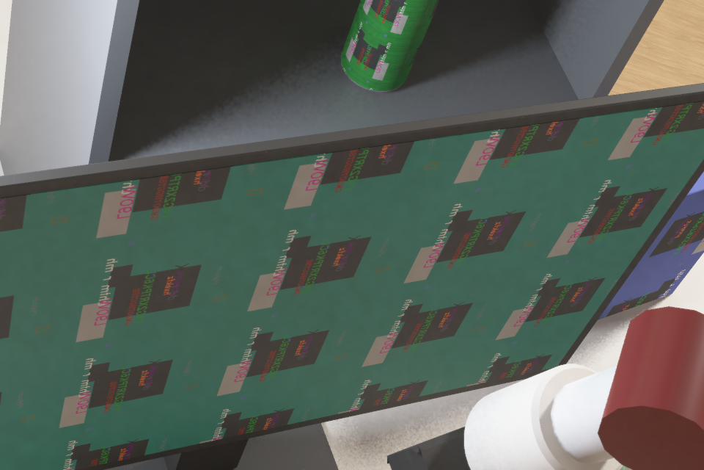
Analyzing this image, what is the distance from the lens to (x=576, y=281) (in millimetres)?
1103

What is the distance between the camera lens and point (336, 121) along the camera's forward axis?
109.7cm

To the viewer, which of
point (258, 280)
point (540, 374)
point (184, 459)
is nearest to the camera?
point (540, 374)

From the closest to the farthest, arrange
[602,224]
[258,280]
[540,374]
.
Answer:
1. [540,374]
2. [258,280]
3. [602,224]

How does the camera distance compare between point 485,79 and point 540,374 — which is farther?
point 485,79

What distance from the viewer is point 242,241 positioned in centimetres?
88.8

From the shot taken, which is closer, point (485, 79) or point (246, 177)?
point (246, 177)

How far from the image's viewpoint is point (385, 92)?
3.694 feet

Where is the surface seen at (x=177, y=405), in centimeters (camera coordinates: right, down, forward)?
(-12.2, 11.9, 104.2)

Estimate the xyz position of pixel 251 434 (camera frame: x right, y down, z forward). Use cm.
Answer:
(-7.6, 15.1, 112.9)

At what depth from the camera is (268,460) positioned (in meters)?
1.208

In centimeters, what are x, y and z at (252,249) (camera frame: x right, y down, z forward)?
(-6.0, 0.9, 90.0)

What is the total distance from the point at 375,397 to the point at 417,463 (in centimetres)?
31.7

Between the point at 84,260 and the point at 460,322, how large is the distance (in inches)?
13.43

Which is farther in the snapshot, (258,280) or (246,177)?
(258,280)

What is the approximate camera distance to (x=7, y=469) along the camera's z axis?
1.033 meters

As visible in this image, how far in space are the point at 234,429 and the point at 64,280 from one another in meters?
0.290

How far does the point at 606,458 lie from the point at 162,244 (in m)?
0.278

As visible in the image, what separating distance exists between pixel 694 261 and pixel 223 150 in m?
0.692

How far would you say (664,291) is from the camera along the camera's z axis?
141.3 centimetres

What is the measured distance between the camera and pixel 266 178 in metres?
0.840

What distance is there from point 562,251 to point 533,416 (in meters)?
0.276

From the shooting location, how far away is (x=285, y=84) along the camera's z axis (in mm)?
1105
